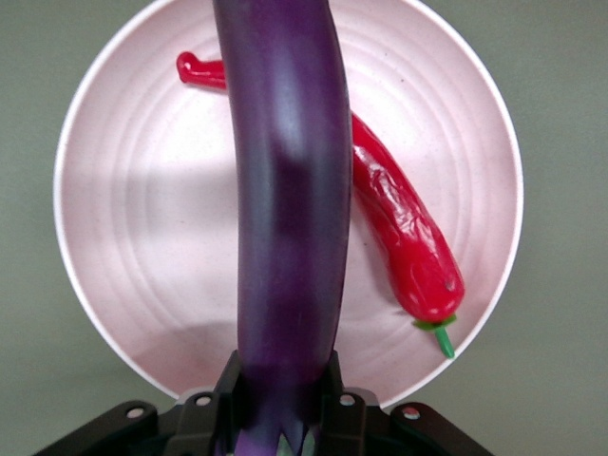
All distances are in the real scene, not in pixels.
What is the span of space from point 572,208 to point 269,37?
0.582 feet

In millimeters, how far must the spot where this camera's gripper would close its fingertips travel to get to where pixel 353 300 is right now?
48

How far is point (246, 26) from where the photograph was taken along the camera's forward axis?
0.091 metres

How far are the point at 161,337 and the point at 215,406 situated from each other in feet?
0.234

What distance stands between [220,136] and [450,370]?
17.0cm

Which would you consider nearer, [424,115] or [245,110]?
[245,110]

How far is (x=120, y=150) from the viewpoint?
157mm

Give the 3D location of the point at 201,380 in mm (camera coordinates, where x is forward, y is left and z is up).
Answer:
(172, 49, -70)

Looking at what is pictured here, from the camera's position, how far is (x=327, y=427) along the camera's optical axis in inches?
3.86

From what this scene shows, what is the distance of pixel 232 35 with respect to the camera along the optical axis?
0.094m

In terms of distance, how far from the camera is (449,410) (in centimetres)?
20.3

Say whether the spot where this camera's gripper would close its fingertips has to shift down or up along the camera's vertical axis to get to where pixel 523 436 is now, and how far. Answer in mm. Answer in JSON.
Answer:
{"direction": "down", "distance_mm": 54}

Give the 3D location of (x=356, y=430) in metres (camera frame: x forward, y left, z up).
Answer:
(0.097, -0.013, -0.053)

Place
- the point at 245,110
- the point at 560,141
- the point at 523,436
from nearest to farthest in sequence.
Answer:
1. the point at 245,110
2. the point at 560,141
3. the point at 523,436

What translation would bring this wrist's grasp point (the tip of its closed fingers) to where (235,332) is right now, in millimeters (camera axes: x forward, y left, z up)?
(18, 25, 13)

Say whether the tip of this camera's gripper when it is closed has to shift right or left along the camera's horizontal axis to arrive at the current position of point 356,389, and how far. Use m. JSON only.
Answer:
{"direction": "right", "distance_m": 0.028}

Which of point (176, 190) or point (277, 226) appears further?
point (176, 190)

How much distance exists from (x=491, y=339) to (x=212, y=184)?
16.6 cm

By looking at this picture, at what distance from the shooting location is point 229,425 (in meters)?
0.122

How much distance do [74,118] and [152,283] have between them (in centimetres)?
7.7

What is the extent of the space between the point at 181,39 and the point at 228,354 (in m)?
0.144

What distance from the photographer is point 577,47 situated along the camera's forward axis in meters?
0.172

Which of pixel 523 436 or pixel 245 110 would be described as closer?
pixel 245 110

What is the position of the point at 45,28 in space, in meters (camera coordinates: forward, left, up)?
(0.159, 0.114, 0.089)

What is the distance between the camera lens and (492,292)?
0.165m

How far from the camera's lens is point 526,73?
17.3 centimetres

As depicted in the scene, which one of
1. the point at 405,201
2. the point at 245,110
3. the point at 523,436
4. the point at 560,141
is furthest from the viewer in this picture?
the point at 523,436
